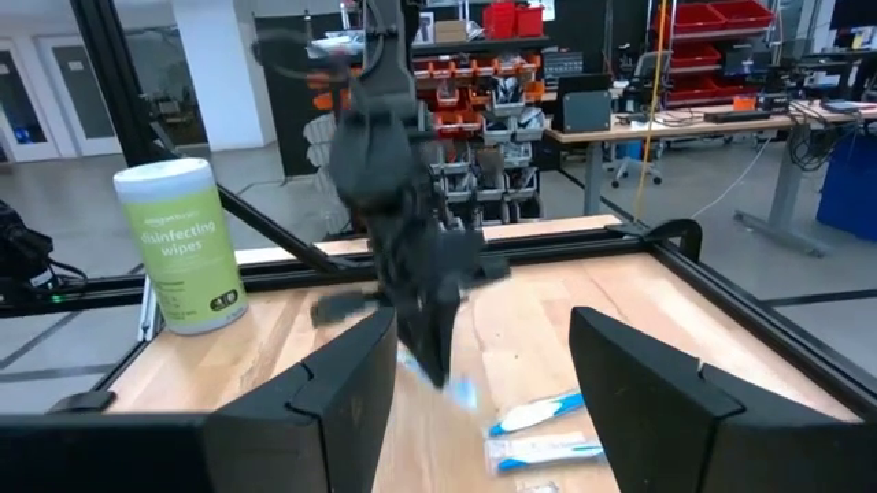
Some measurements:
The TCP must translate sideways to align with the toothbrush at pixel 535,412, by 0.076m to the right.
From where the picture was taken, the toothbrush at pixel 535,412 is about 0.403m away.
The up/down offset of the toothbrush at pixel 535,412 from the tool axis, in the end effector's frame, is 0.228m down.
